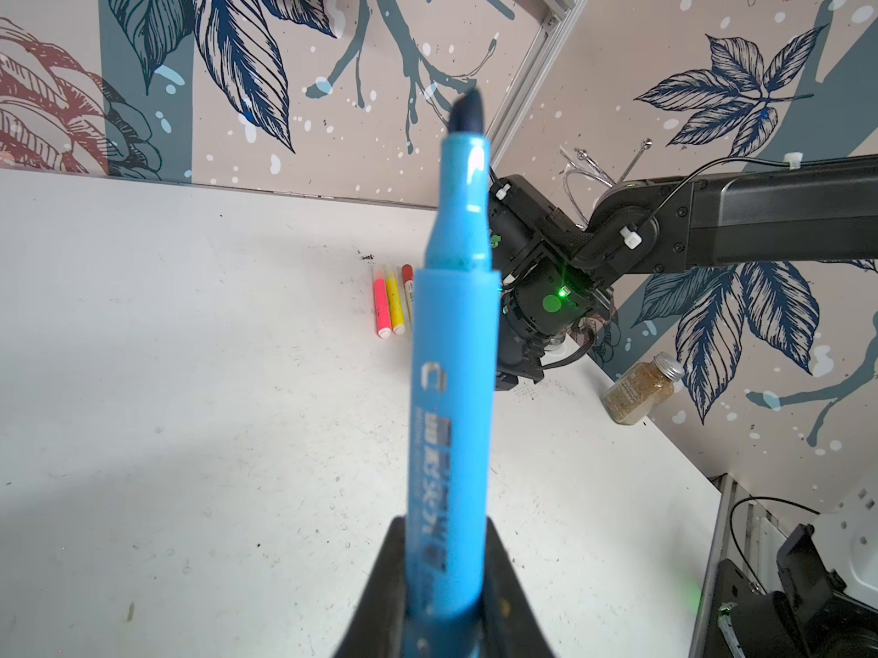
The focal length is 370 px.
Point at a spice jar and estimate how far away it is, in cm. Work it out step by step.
Pixel: (641, 393)
Edge pixels: (609, 415), (675, 360)
Size in the image = √((675 − 609)² + (415 − 360)²) = 86 px
Actual size ≈ 12.2 cm
Distance from the camera = focal length × actual size / size in the image = 370 × 12.2 / 86 = 52.5 cm
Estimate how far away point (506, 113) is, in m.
0.793
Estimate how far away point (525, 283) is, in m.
0.322
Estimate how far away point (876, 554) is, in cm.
27.2
